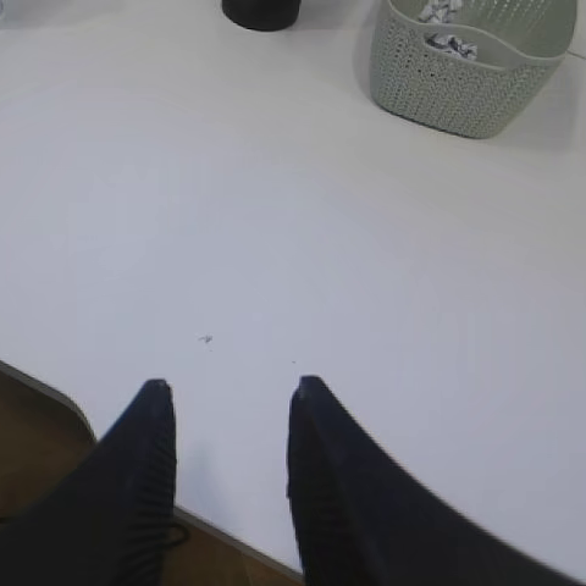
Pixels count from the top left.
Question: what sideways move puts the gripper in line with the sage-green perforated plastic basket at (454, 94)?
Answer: Right: 19.1 cm

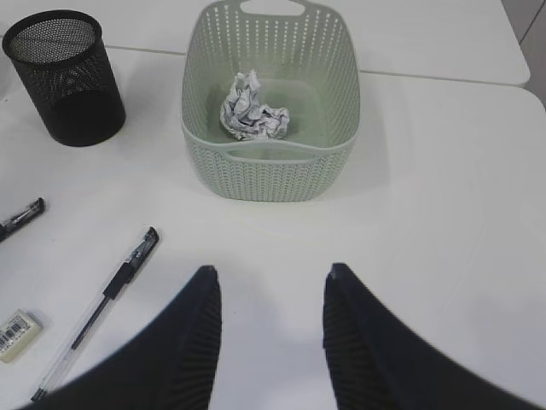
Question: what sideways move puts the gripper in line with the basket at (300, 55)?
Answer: Right: 4.3 cm

